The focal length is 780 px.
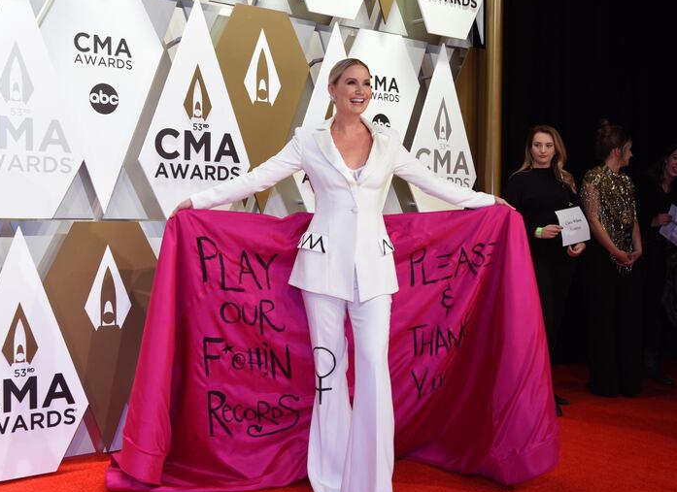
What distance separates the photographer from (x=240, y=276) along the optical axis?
3201 mm

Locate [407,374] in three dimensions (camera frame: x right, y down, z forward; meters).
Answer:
(0.30, 0.56, 3.38)

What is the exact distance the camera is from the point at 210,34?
3.73m

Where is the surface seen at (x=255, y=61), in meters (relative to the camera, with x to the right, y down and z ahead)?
(-0.41, -0.91, 3.85)

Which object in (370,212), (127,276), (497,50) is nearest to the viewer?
(370,212)

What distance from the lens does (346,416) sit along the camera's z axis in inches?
119

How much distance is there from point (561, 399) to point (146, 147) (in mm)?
2764

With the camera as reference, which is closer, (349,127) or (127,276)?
(349,127)

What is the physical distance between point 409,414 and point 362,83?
4.75 ft

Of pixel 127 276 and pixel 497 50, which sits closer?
pixel 127 276

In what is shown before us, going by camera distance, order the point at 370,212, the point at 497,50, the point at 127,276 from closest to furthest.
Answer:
1. the point at 370,212
2. the point at 127,276
3. the point at 497,50

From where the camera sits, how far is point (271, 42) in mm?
3884

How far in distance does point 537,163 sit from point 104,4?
2.43m

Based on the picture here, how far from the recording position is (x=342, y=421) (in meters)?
3.01

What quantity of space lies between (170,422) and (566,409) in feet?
7.89

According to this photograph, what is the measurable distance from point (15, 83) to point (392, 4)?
2.10 metres

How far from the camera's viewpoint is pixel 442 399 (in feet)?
11.2

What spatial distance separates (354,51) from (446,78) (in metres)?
0.65

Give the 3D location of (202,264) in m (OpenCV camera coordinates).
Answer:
(-0.55, 0.07, 3.12)

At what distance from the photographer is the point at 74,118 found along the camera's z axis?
3.41m

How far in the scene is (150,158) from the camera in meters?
3.58

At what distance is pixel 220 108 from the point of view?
12.3 feet
